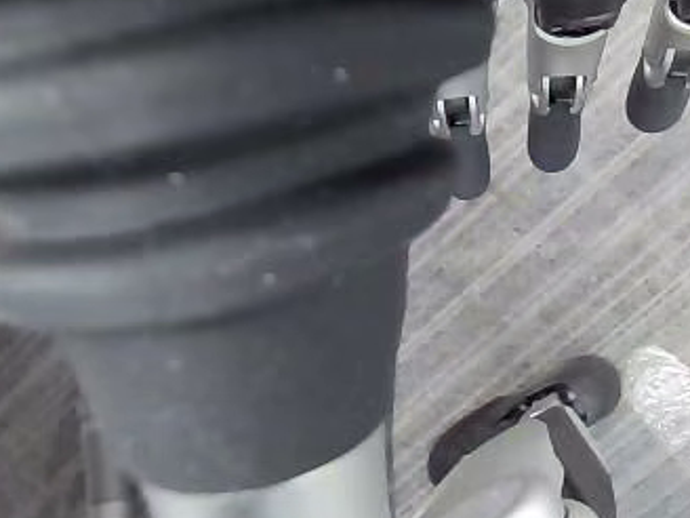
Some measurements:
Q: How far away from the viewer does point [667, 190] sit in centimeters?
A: 57.2
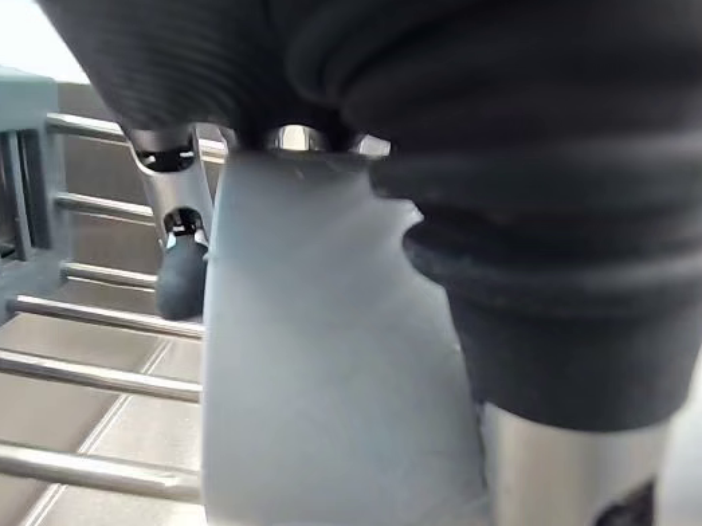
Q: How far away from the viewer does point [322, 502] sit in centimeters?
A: 7.4
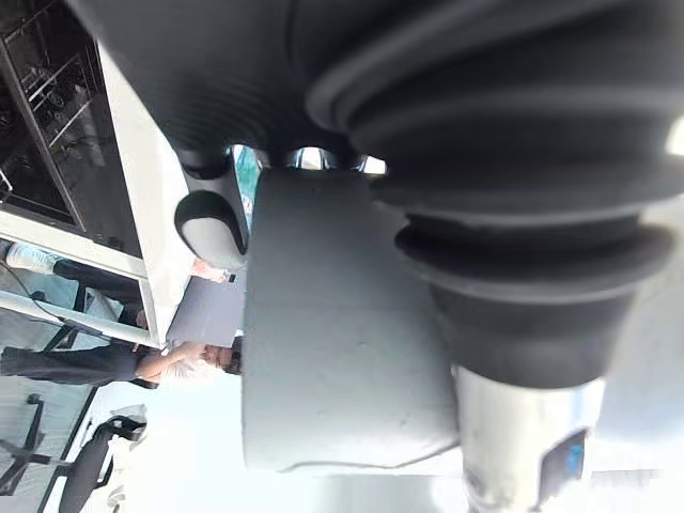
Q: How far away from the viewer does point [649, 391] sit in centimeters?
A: 8.1
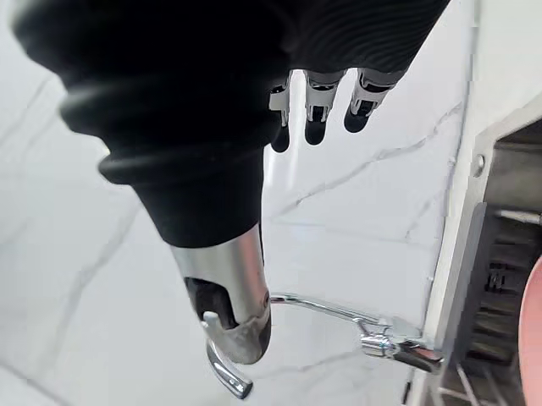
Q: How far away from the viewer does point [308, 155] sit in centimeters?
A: 54.2
